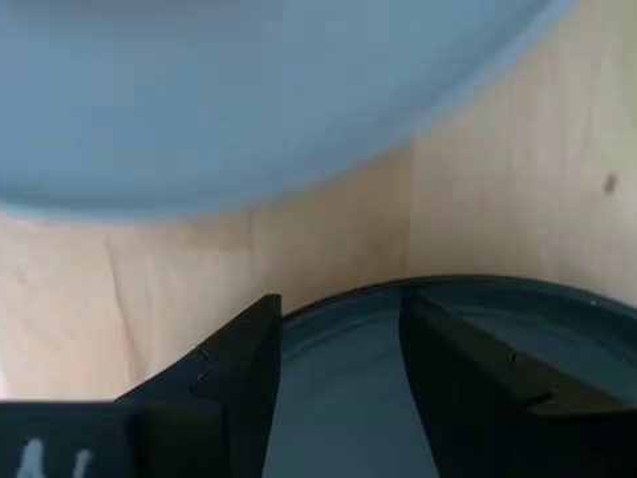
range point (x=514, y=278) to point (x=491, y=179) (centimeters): 2.8
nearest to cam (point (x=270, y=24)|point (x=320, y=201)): point (x=270, y=24)
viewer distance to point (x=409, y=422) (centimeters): 13.6
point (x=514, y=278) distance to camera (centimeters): 12.1
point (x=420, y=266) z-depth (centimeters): 12.9
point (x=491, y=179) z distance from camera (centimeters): 12.1
